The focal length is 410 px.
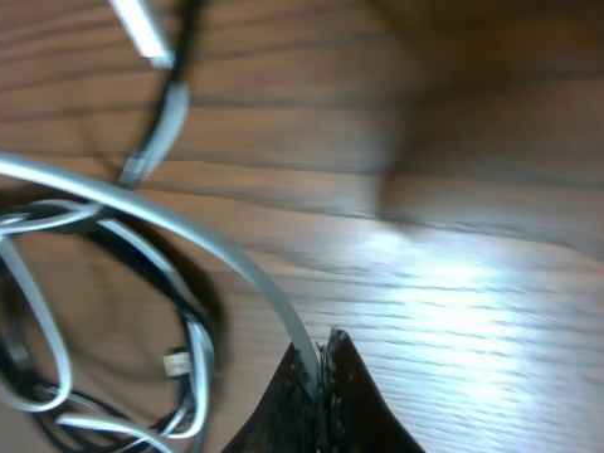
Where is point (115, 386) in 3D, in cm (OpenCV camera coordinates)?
(-9.7, 8.3, 21.3)

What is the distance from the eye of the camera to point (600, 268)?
101 mm

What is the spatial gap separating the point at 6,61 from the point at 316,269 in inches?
5.24

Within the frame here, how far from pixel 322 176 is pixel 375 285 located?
0.038 m

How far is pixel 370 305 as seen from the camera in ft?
0.432

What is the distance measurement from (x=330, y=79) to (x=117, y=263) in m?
0.118

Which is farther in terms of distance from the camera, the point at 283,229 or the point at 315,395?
the point at 283,229

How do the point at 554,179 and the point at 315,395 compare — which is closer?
the point at 315,395

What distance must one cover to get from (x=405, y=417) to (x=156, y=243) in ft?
0.368

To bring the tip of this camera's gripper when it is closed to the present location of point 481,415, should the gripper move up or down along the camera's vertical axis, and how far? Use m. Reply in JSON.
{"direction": "down", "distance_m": 0.028}

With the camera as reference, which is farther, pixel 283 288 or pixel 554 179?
pixel 283 288

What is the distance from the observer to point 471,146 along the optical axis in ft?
0.330

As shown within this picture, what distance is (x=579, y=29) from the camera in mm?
83

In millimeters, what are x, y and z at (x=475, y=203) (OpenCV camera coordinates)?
(46, -6, 106)

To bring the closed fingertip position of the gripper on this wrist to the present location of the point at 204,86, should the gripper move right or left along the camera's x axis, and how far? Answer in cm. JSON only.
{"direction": "left", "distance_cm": 3.1}

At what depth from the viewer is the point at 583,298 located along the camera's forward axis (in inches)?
4.15

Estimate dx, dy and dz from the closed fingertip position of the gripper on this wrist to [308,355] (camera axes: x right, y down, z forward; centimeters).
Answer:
(0.0, -0.8, -1.1)

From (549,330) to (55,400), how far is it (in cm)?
24.7

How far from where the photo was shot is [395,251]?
0.120 m

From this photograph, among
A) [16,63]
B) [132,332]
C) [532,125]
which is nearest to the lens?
[532,125]

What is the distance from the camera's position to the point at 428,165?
0.107 metres

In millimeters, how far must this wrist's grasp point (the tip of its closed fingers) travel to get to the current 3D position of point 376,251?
44

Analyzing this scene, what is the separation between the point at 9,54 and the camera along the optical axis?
0.476ft

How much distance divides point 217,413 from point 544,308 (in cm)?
14.5

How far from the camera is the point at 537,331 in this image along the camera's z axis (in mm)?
114

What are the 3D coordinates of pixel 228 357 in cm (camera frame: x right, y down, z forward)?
(-3.0, 5.4, 16.9)

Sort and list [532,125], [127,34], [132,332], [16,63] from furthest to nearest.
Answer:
[132,332] → [16,63] → [127,34] → [532,125]
